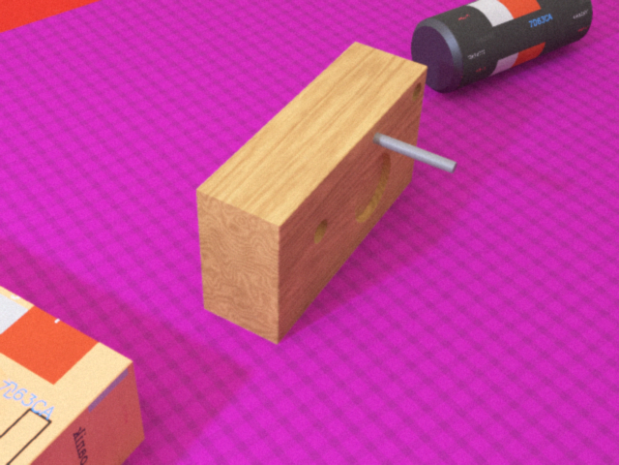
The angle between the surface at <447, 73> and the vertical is 0 degrees.
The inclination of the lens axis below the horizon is 43 degrees.
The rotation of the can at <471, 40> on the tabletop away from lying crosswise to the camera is 35 degrees.
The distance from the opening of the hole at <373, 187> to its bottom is 0.5 cm.
